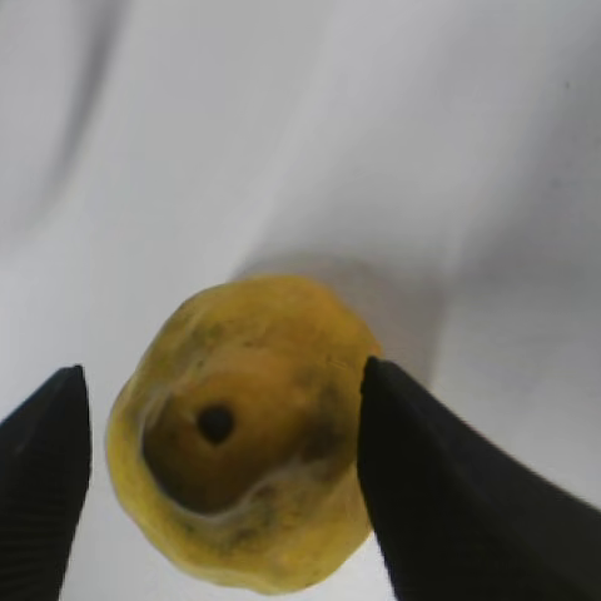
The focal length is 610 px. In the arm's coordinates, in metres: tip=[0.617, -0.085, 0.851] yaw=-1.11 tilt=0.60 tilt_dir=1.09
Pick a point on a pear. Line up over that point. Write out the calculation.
Pear: at (243, 440)
Spot straight below the gripper: (222, 406)
Gap right in the image: about 0.012 m
Gap up in the image: about -0.001 m
Image right, in the arm's axes = (cos(yaw), sin(yaw)) = (cos(-1.11), sin(-1.11)) = (0.445, -0.896)
Image up, in the arm's axes = (-sin(yaw), cos(yaw)) = (0.896, 0.445)
Move = gap right * image right + gap up * image up = 0.012 * (0.445, -0.896) + (-0.001) * (0.896, 0.445) = (0.004, -0.011) m
New position = tip + move = (0.617, -0.085) + (0.004, -0.011) = (0.621, -0.096) m
Distance to move = sqrt(0.004^2 + (-0.011)^2) = 0.012 m
Already lined up (within 0.02 m)? 0.012 < 0.02, so yes
